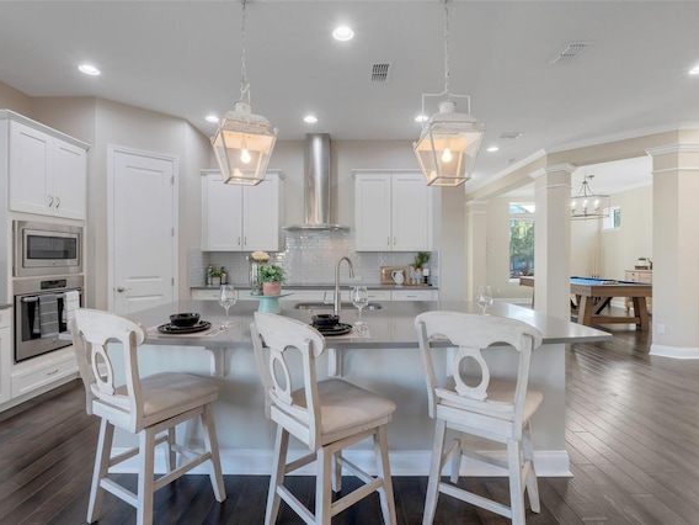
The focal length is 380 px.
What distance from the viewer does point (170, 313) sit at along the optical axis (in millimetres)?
2467

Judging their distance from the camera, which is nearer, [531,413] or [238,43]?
[531,413]

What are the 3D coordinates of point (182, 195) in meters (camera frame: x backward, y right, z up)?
(-4.42, -1.95, 0.78)

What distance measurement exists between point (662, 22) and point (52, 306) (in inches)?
207

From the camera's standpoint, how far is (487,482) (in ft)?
6.82

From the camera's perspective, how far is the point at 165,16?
2537mm

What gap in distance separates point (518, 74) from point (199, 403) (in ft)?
11.6

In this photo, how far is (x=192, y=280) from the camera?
182 inches

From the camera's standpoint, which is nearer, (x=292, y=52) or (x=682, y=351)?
(x=292, y=52)

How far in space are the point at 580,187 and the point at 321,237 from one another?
6.55 meters

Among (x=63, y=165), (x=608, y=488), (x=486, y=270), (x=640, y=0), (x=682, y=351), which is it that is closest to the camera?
(x=608, y=488)

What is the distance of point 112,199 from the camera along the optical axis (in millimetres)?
3861

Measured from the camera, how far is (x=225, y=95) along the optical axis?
3.73 meters

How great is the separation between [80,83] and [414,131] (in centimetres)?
356

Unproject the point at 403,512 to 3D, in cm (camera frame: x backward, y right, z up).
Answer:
(-183, 26, -121)

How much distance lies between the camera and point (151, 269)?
13.5 feet

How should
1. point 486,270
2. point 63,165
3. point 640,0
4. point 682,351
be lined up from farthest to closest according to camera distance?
point 486,270 → point 682,351 → point 63,165 → point 640,0

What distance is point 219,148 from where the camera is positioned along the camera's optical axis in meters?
2.04

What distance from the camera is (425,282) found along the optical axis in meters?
5.07

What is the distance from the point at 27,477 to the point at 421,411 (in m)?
2.24

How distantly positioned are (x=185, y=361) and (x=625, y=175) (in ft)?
28.5

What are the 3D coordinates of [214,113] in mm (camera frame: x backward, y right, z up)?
(-4206, -1500, 1651)

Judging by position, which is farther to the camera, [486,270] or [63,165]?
[486,270]
